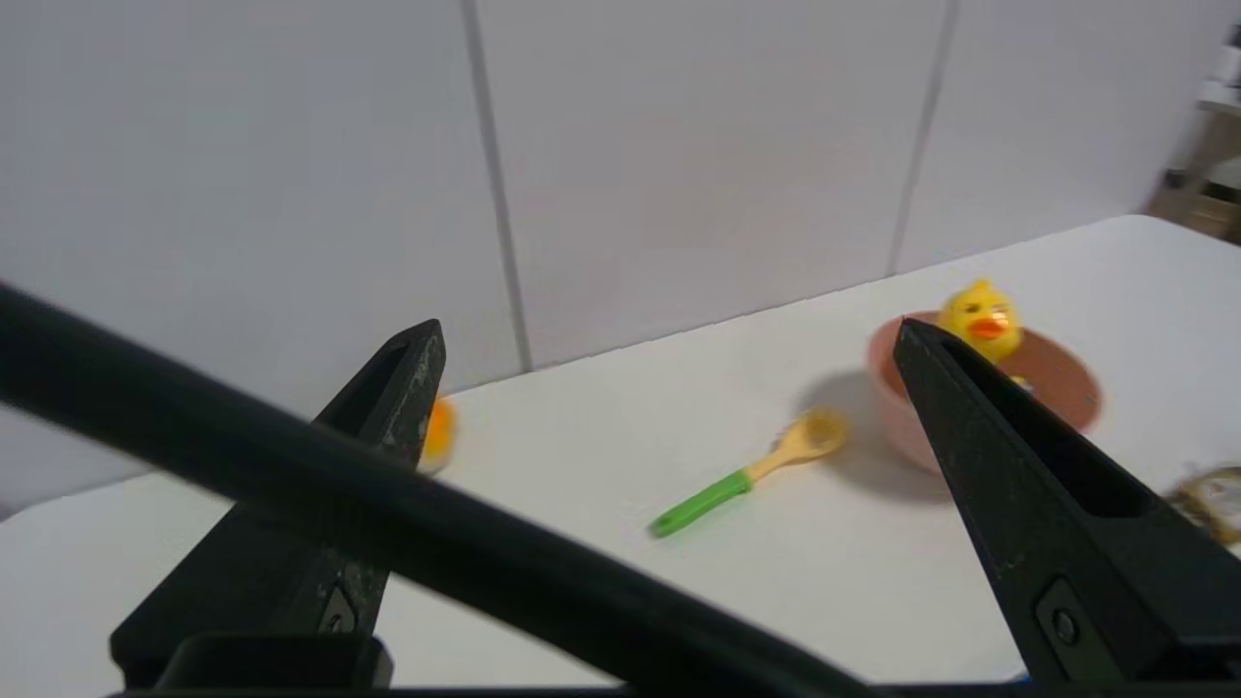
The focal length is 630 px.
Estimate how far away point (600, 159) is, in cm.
49.1
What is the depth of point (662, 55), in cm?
46.3
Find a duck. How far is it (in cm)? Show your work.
Location: (980, 321)
Endpoints: (955, 296), (1020, 344)
Apparent size = √((1020 - 955)² + (344 - 296)²) = 81 px
Physical size ≈ 5.3 cm
Depth = focal length × physical size / apparent size = 630 × 5.3 / 81 = 41.2 cm
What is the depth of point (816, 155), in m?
0.561
